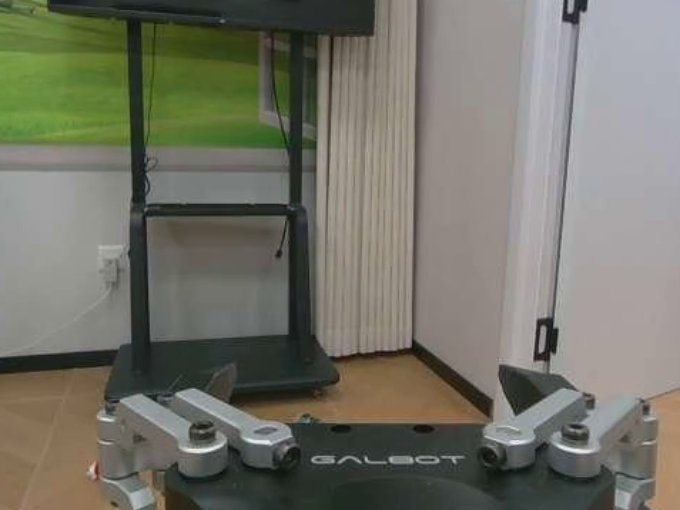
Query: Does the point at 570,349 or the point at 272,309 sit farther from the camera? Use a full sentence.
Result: Between the point at 570,349 and the point at 272,309, the object deeper in the scene is the point at 272,309.
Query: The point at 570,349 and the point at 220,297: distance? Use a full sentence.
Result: In the real scene, the point at 570,349 and the point at 220,297 are separated by 1.19 m, point to point.
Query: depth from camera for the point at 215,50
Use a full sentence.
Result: Seen from the camera, the point at 215,50 lies at a depth of 1.85 m.
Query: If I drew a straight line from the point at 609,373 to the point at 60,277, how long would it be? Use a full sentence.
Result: The point at 609,373 and the point at 60,277 sit about 1.77 m from each other.
